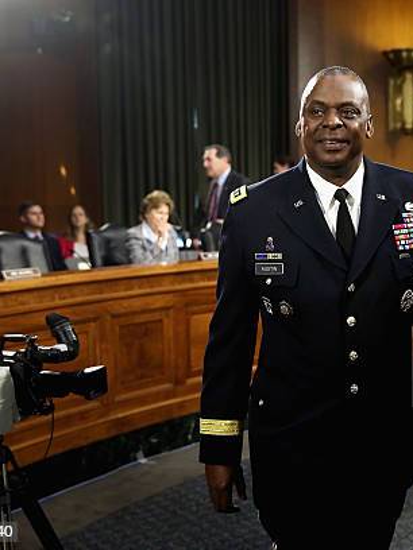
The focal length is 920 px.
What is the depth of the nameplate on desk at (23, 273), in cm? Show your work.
Edges: (1, 275), (41, 272)
Physical size ≈ 17.4 cm
Apparent size = sqrt((41 - 1)^2 + (275 - 272)^2) = 40 px
Depth = focal length * physical size / apparent size = 920 * 17.4 / 40 = 400.2 cm
